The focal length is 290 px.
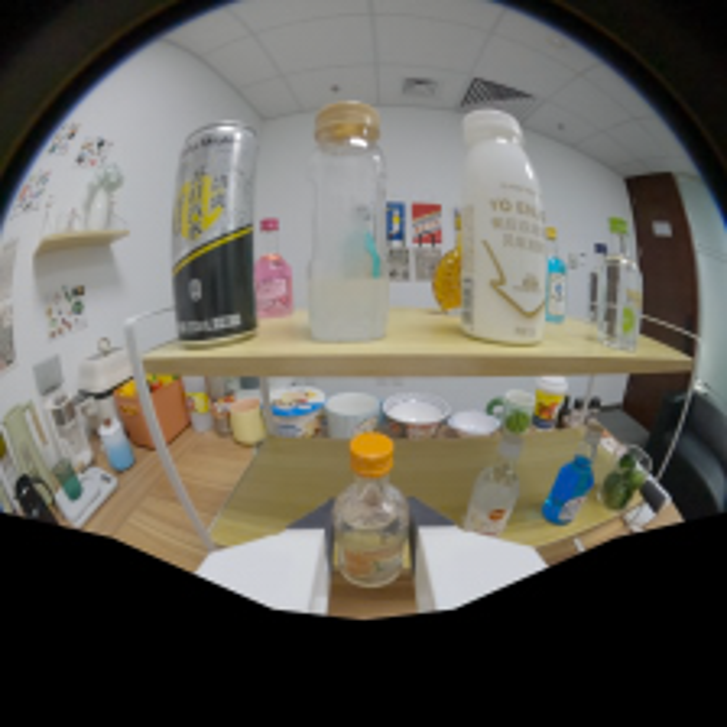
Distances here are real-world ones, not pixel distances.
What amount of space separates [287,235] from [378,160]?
193.5 centimetres

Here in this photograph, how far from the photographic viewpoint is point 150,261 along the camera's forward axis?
848mm

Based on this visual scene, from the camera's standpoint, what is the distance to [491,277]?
130 mm

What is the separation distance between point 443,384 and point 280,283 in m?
1.932

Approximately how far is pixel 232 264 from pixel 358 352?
0.287 ft

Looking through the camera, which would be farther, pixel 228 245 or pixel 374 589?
pixel 374 589

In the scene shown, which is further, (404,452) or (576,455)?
(404,452)

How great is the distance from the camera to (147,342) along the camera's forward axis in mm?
895

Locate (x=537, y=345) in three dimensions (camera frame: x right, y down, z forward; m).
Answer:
(0.098, -0.011, 0.139)

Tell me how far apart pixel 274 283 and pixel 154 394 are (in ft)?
1.638

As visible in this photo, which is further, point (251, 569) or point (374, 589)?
point (374, 589)

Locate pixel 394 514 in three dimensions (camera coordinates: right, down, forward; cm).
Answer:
(1.2, 5.9, 10.0)

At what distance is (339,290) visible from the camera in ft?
0.450

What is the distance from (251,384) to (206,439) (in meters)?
0.746

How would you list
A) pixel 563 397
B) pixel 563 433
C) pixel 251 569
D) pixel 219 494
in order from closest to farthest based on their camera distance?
pixel 251 569 → pixel 563 433 → pixel 219 494 → pixel 563 397

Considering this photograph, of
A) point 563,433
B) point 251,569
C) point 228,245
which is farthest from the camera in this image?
point 563,433

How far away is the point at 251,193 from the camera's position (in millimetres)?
140

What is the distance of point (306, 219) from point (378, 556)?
2.027 meters

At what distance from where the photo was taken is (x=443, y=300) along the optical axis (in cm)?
24.6

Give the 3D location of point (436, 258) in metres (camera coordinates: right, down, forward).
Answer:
(0.494, -0.731, 1.787)

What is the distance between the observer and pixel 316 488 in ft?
0.887

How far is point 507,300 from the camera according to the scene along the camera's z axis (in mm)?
129

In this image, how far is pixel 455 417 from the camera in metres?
0.648
